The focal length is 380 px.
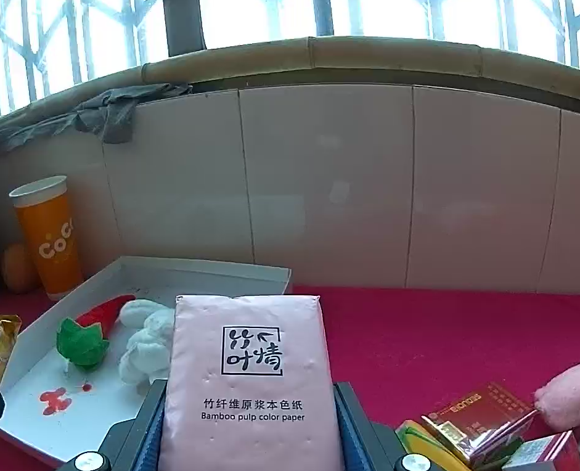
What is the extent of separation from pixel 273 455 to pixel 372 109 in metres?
0.391

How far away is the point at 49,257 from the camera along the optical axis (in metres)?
0.441

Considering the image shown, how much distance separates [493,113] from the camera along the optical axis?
383 millimetres

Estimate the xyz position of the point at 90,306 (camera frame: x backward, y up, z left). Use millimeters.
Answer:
(-432, -83, 253)

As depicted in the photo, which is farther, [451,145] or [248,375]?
[451,145]

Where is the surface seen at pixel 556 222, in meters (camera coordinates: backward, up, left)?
(-0.406, 0.034, -0.343)

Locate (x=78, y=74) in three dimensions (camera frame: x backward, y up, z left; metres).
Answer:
(-0.645, 0.349, 0.411)

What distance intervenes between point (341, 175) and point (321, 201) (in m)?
0.039

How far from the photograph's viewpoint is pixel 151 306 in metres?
0.350

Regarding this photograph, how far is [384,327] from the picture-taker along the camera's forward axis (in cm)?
39.3

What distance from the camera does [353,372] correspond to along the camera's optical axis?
13.01 inches

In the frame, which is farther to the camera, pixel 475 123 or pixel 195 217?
pixel 195 217

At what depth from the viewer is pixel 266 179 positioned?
1.480 feet

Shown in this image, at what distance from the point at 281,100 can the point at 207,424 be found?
38.8 cm

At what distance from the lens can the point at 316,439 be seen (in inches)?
3.41

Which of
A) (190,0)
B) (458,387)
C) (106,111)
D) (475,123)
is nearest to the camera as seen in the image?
(458,387)

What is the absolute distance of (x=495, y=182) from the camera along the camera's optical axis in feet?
1.339

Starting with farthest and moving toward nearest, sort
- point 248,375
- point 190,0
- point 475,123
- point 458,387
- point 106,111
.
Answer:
1. point 190,0
2. point 106,111
3. point 475,123
4. point 458,387
5. point 248,375

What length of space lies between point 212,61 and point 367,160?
22.4 cm

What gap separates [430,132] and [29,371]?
518 millimetres

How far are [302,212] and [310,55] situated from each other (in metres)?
0.193

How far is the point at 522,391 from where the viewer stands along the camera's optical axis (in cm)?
28.5

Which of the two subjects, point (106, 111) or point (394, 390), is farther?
point (106, 111)
